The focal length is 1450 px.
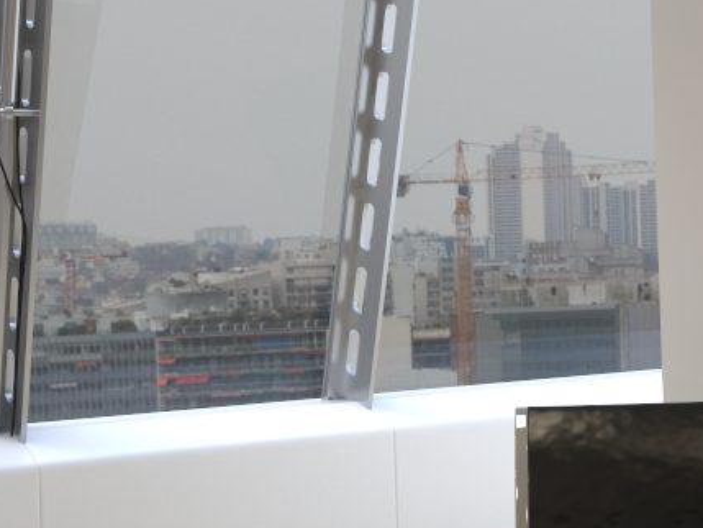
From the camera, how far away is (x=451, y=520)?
21.5 feet

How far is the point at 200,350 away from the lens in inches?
255

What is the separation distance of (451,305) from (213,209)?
1354mm

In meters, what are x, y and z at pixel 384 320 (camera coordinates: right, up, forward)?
(0.16, -0.27, 6.89)

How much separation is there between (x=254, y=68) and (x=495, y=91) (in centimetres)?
123

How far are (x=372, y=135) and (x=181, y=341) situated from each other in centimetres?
123

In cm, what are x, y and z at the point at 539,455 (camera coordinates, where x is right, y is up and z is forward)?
(48, -49, 369)

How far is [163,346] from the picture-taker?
6.39 metres

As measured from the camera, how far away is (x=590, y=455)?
367cm

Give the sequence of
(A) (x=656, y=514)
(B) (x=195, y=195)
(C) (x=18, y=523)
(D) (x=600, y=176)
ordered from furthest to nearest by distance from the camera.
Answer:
(D) (x=600, y=176) → (B) (x=195, y=195) → (C) (x=18, y=523) → (A) (x=656, y=514)

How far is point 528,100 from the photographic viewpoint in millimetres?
6936

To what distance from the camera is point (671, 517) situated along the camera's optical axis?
356cm

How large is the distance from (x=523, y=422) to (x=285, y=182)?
2.90 metres

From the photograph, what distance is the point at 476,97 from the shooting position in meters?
6.79

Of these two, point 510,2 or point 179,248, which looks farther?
point 510,2

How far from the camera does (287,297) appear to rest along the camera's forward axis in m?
6.61

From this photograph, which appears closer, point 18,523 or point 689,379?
point 689,379

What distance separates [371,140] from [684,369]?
8.69ft

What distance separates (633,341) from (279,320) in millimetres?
2104

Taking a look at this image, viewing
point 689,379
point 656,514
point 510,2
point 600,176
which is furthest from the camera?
point 600,176

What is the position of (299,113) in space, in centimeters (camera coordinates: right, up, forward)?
(-22, 65, 640)

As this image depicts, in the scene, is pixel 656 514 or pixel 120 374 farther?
pixel 120 374

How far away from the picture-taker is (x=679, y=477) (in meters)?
3.60
